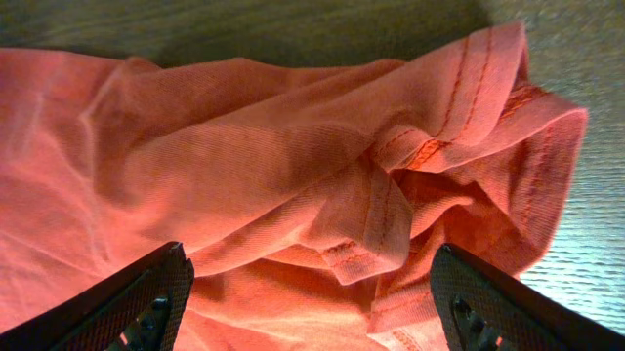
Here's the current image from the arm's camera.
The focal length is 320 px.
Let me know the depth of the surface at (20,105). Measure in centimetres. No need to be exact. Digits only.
18
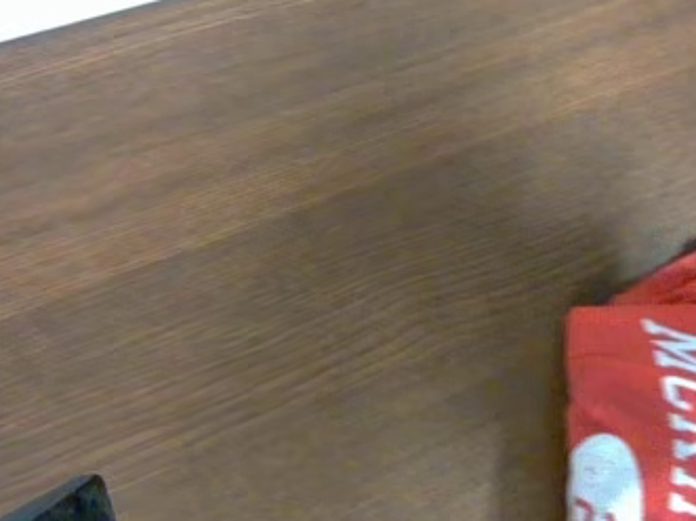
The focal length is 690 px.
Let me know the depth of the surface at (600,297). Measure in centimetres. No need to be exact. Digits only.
40
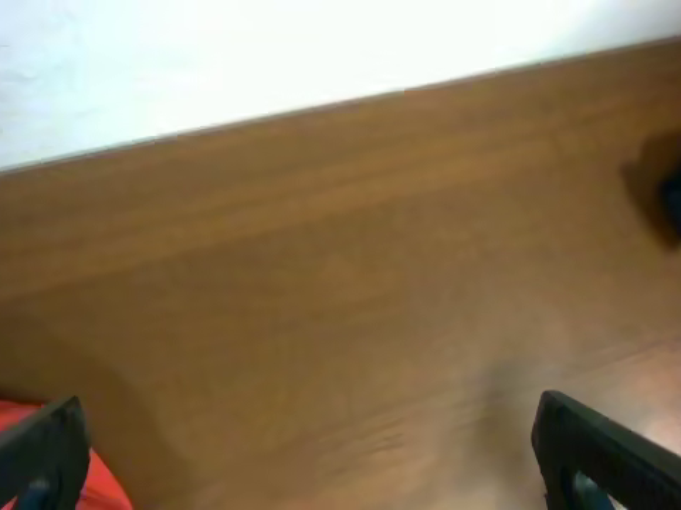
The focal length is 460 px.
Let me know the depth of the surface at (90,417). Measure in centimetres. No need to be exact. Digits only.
44
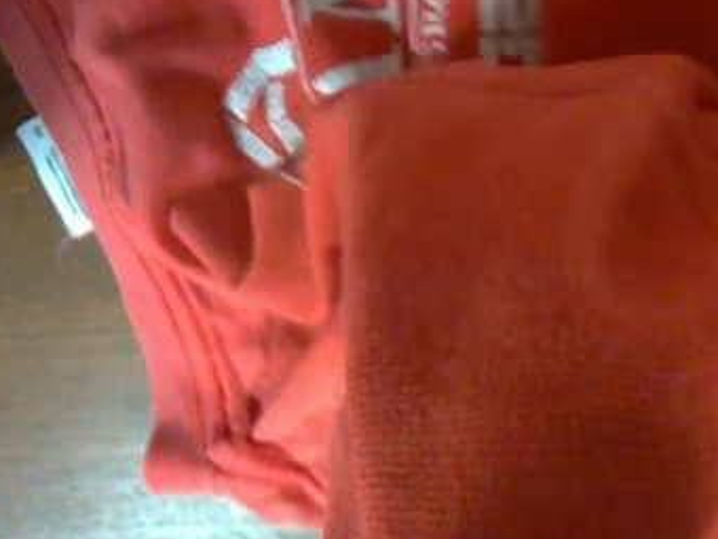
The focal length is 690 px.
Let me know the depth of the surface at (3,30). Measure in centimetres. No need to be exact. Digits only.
21
